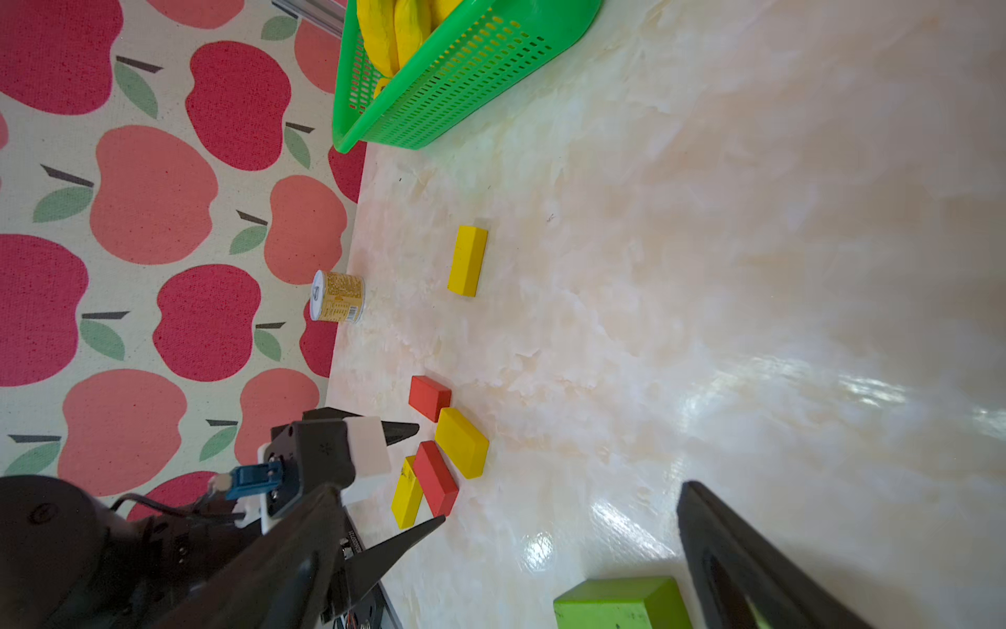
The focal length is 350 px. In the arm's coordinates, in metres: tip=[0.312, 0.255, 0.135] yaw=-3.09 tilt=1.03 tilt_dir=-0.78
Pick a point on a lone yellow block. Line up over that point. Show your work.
Lone yellow block: at (467, 260)
Going straight down, the gripper lands at: (692, 456)
Offset right in the image ≈ -0.179 m
Offset up in the image ≈ 0.140 m
Image right, in the arm's axes = (cos(yaw), sin(yaw)) = (cos(-3.09), sin(-3.09)) = (-0.999, -0.052)
Image up, in the arm's axes = (-sin(yaw), cos(yaw)) = (0.052, -0.999)
Move = offset right · image right + offset up · image up = -0.179 · (-0.999, -0.052) + 0.140 · (0.052, -0.999) = (0.186, -0.131) m
Goal = tip + move = (0.312, 0.255) + (0.186, -0.131) = (0.498, 0.124) m
Distance to move = √(0.186² + (-0.131)²) = 0.228 m
Lined up before moving (within 0.02 m)? 0.228 ≥ 0.02, so no
